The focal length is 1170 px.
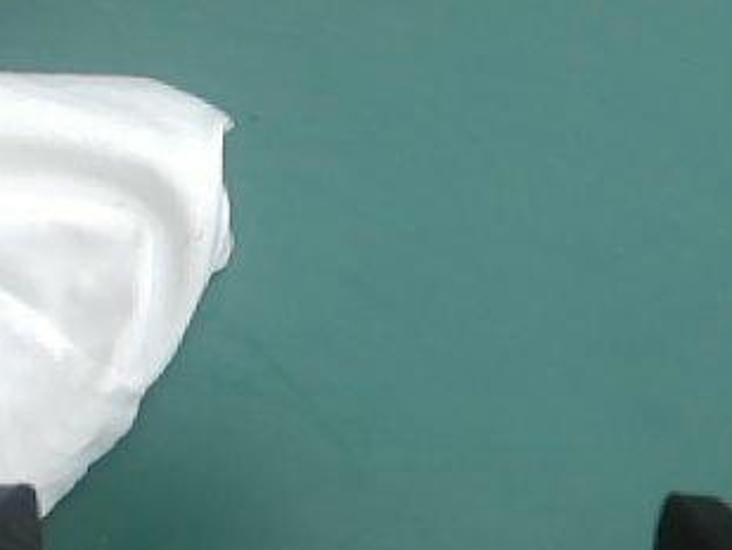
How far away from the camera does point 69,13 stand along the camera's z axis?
0.337 meters

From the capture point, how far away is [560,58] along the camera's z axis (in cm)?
36.8

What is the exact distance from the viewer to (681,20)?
1.238 feet

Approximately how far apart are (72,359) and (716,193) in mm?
204

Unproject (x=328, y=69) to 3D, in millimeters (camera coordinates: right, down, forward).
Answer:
(-11, -62, 352)

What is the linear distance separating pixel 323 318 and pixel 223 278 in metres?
0.031

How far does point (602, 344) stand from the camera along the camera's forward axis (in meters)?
0.359

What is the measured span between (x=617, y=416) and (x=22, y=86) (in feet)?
0.651

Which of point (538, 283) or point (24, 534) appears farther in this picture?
point (538, 283)

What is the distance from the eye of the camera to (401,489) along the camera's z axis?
34.1cm

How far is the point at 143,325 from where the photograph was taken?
0.320m

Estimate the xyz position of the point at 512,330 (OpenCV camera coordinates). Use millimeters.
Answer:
(44, 17, 354)

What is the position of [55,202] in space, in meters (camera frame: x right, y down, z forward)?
(-0.085, -0.020, 0.320)

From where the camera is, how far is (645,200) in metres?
0.368

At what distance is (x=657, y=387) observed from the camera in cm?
36.1

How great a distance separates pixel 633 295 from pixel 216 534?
14.5 cm

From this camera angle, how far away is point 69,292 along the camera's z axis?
31.9 cm

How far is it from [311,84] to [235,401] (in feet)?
0.319

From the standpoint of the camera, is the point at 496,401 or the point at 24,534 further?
the point at 496,401

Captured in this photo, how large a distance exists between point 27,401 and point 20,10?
112 mm
